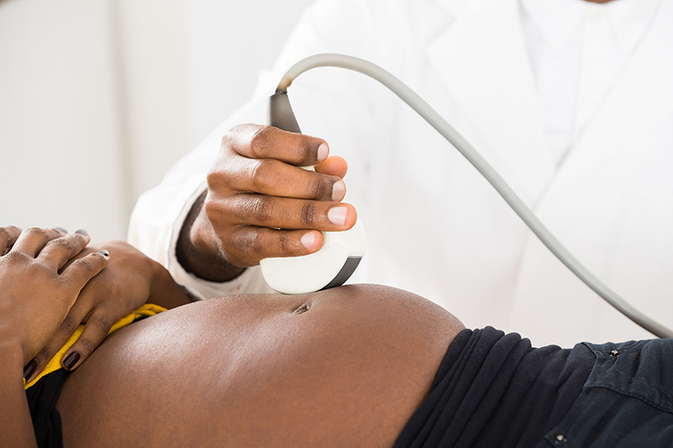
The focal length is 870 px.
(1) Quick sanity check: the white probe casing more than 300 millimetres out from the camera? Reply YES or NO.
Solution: YES.
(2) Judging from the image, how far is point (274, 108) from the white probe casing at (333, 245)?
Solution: 99 millimetres.
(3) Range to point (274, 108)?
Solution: 573 millimetres.
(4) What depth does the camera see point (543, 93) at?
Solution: 801 millimetres.
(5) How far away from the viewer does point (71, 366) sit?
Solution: 563 millimetres.
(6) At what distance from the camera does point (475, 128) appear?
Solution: 801 millimetres.
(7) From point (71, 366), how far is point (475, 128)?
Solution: 422 millimetres.
